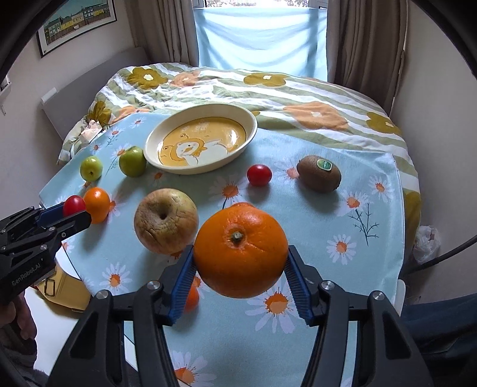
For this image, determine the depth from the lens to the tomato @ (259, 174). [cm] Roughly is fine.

roughly 24 centimeters

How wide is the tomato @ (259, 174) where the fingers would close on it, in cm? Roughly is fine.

roughly 3 centimeters

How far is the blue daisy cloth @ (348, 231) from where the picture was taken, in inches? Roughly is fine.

roughly 8 inches

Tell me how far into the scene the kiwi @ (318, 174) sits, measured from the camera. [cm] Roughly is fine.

roughly 22 centimeters

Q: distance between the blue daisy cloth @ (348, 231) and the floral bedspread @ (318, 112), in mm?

roughly 681 millimeters

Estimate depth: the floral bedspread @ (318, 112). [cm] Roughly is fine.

roughly 68 centimeters

